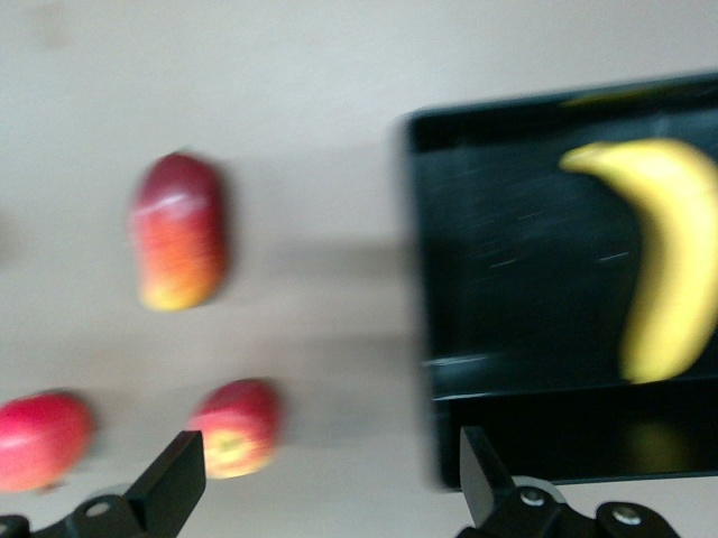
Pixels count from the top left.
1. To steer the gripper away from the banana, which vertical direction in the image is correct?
Down.
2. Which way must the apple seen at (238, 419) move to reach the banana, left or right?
Right.
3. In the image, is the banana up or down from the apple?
Up.
